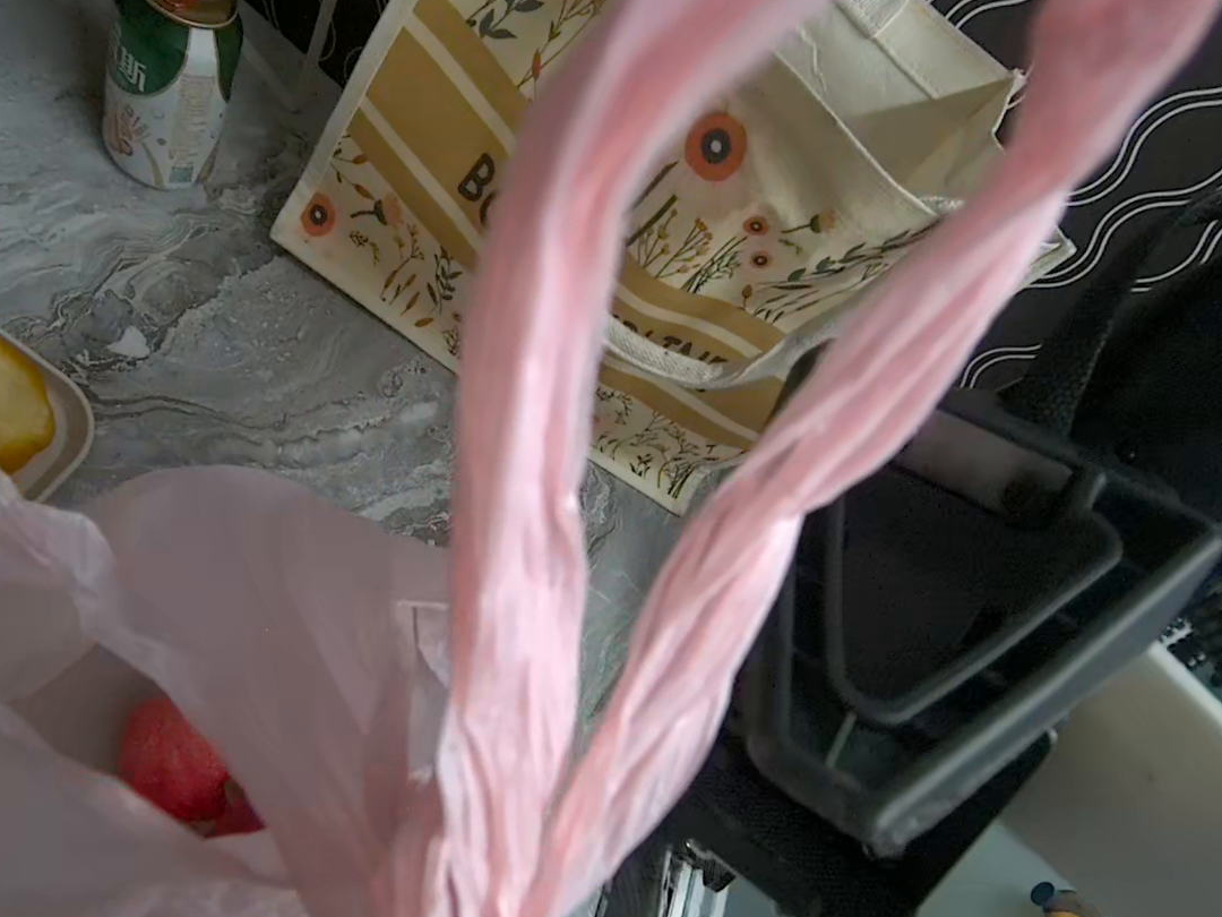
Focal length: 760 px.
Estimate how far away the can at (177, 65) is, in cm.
39.2
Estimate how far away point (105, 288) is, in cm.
43.9
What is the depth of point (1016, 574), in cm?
11.3
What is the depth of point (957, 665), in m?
0.10
